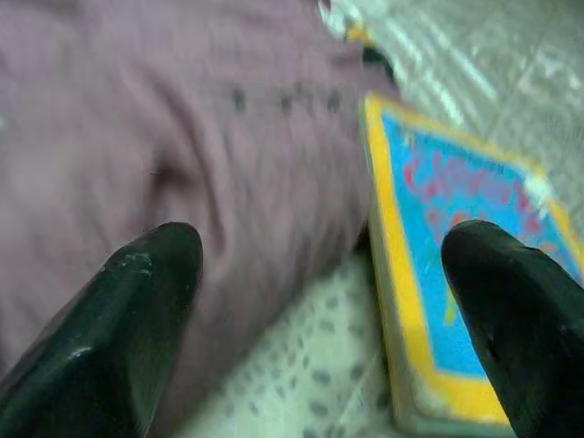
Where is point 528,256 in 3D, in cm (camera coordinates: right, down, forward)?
(4.4, 0.7, 7.2)

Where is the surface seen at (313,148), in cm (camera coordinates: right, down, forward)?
(0.9, -3.1, 16.9)

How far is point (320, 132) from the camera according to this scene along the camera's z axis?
18.0cm

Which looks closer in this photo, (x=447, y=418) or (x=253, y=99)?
(x=447, y=418)

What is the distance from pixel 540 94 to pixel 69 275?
53.3 centimetres

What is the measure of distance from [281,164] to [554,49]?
2.225 feet

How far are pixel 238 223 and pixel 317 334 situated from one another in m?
0.068

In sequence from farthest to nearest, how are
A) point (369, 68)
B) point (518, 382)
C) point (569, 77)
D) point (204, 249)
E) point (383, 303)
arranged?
point (569, 77) → point (369, 68) → point (383, 303) → point (204, 249) → point (518, 382)

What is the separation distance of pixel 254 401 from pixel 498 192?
0.613 feet

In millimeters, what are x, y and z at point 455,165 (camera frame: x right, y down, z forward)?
(99, -32, 233)

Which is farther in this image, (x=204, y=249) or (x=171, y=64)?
(x=171, y=64)

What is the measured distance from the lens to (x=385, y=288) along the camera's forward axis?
16.5cm

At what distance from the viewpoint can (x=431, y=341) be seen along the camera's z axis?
0.148 metres

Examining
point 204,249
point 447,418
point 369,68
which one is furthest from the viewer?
point 369,68

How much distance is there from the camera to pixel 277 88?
7.46 inches

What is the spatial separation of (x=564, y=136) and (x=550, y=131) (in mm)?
17

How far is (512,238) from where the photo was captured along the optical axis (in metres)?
0.082

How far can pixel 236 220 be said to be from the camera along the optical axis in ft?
0.395

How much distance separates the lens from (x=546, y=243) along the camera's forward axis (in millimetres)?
222

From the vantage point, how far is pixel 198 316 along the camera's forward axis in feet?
0.339

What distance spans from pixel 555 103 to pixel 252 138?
18.05 inches

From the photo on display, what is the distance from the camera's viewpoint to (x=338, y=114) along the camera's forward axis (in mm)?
204

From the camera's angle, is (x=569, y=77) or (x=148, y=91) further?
(x=569, y=77)
